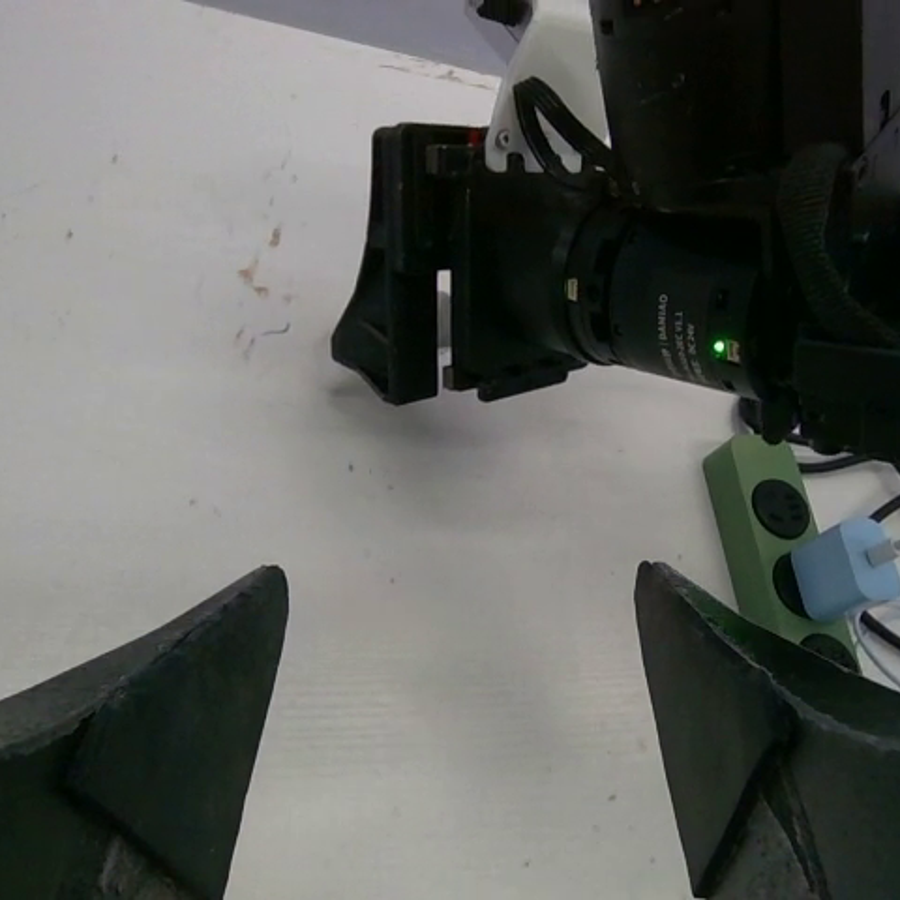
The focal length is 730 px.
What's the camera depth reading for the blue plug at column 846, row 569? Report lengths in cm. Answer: Approximately 35.5 centimeters.
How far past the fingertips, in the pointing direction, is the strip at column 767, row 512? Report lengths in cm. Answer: Roughly 16.5 centimeters.
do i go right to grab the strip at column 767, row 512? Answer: yep
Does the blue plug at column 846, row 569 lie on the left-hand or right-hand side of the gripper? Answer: Right, no doubt.
